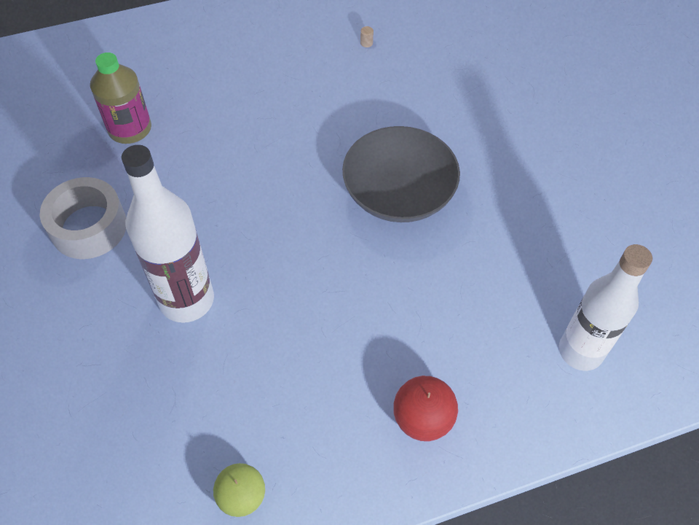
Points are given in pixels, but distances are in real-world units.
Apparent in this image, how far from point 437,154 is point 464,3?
0.379m

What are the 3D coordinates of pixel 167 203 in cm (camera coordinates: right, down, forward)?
(-20.3, -6.5, 86.3)

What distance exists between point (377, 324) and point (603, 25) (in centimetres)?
71.4

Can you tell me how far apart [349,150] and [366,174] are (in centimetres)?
4.8

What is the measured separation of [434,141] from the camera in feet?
3.790

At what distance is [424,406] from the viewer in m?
0.904

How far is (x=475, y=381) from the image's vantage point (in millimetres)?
997

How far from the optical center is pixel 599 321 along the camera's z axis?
0.899 m

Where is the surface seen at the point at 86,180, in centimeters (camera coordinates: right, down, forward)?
(-37.5, -11.7, 110.4)

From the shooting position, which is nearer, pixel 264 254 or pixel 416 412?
pixel 416 412

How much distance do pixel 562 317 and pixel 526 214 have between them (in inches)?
6.78

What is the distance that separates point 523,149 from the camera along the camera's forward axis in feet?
3.941

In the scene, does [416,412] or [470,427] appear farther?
[470,427]

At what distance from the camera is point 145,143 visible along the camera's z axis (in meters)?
1.203

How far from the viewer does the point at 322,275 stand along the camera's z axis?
1079mm

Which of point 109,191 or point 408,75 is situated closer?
point 109,191

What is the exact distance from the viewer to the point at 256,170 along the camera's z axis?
3.861 ft

